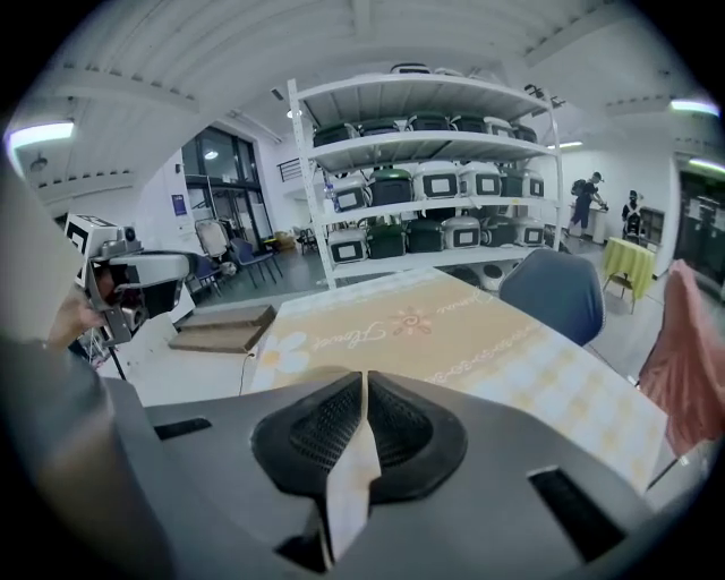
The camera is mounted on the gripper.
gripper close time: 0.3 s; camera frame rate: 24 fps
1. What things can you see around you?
Table with patterned cover, white shelves, bins, chairs, people, ceiling lights, yellow cloth, another gripper device
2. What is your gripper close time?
The gripper close time is 0.3 s.
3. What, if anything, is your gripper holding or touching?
The gripper has a thin, pale, flat piece of material between its black fingers.
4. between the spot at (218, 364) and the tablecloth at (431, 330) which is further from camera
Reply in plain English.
Of the spot at (218, 364) and the tablecloth at (431, 330), the more distant from the viewpoint is the spot at (218, 364).
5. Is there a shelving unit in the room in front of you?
Yes, there is a white shelving unit in the room.
